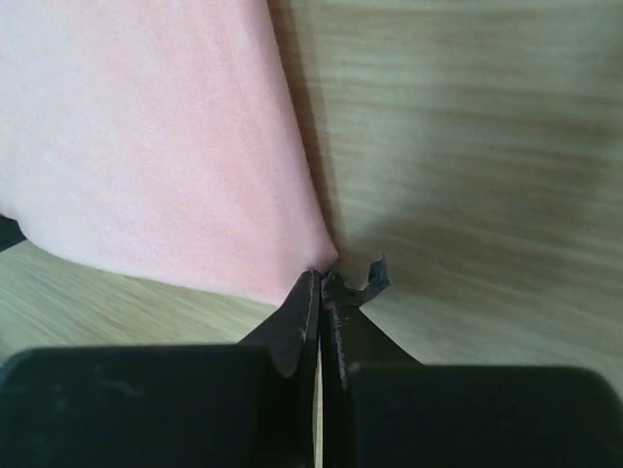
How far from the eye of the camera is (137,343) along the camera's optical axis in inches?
10.57

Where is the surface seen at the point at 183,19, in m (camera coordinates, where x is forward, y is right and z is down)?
(0.137, -0.040, -0.067)

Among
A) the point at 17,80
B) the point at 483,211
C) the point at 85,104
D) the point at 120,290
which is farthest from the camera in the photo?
the point at 120,290

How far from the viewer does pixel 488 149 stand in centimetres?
10.5

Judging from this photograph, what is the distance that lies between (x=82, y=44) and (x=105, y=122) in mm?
30

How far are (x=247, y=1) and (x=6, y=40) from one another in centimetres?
14.8

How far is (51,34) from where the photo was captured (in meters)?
0.181

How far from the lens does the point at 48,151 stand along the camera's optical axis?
22.2 cm

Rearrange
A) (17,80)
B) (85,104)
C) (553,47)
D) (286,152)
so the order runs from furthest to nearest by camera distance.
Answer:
(17,80) > (85,104) > (286,152) > (553,47)

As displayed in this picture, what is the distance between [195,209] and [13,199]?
16.4 centimetres

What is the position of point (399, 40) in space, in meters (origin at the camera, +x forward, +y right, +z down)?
(0.107, 0.022, -0.048)

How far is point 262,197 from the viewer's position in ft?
0.489

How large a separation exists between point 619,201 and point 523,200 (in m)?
0.020

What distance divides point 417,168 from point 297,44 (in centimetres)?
4.9

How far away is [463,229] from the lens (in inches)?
4.61

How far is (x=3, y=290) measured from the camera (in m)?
0.383

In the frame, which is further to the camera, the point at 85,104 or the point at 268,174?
the point at 85,104

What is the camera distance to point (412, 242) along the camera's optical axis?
128mm

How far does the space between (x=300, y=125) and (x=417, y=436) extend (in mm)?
115

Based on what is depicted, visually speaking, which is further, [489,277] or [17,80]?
[17,80]

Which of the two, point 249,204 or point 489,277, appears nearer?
point 489,277

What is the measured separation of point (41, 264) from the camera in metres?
0.307

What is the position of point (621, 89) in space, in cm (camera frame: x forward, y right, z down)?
(8.5, 6.3, -2.9)
